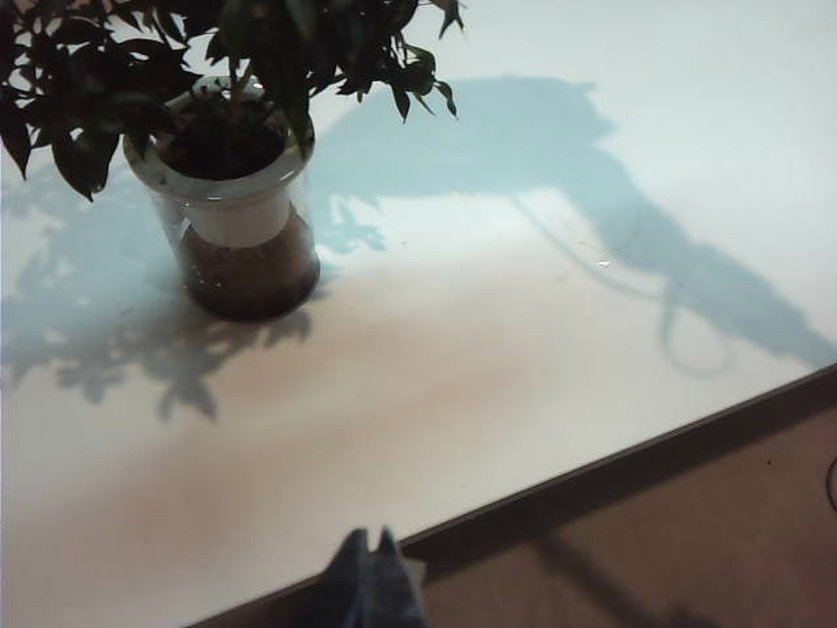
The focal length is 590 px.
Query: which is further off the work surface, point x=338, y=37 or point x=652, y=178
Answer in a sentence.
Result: The one that's higher is point x=338, y=37.
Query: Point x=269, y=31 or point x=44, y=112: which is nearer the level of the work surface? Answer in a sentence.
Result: The one that's lower is point x=44, y=112.
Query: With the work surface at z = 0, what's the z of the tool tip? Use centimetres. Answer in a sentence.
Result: The fingertips are 29.5 cm off the work surface.
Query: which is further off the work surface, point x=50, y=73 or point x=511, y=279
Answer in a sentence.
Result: Of point x=50, y=73 and point x=511, y=279, point x=50, y=73 is higher.
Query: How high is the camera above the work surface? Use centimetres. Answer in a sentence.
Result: The lens's height over the work surface is 39.6 cm.
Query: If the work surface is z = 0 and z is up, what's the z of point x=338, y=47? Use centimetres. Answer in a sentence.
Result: Measured up from the work surface, point x=338, y=47 is at 24.6 cm.
